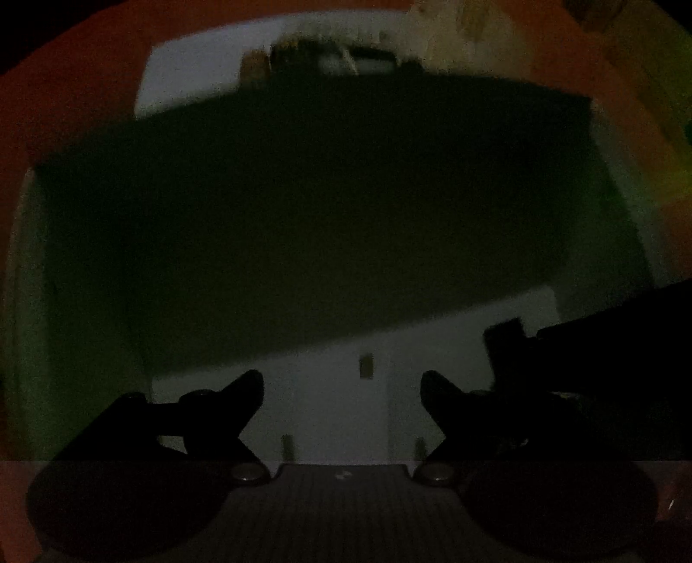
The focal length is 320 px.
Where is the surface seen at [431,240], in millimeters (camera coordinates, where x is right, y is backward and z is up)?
(65, -244, 50)

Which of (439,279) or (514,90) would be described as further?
(439,279)

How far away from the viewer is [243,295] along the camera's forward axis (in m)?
0.222

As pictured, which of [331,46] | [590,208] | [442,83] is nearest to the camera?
[442,83]

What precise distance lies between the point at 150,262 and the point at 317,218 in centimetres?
13.2

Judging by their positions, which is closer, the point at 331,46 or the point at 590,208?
the point at 590,208

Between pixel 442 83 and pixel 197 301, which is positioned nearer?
pixel 442 83

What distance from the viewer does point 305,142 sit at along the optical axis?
174mm

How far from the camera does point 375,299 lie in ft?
0.767

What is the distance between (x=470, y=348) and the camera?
0.774ft

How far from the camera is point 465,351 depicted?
0.771ft

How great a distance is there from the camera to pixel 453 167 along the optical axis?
248mm

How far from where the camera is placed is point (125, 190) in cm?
15.4

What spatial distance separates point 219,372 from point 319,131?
171 millimetres

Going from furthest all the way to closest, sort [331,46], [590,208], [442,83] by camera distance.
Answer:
[331,46], [590,208], [442,83]

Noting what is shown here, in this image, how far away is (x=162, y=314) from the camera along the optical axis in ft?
0.690

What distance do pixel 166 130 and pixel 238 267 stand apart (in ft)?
0.380

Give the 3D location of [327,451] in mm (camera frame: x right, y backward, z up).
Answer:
(-15, -213, -103)

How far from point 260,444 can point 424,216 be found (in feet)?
0.691

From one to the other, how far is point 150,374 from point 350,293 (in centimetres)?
16.3

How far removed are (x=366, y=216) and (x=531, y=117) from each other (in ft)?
0.490

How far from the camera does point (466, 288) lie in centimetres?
24.3

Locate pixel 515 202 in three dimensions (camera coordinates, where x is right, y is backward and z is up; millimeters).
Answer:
(151, -254, 93)
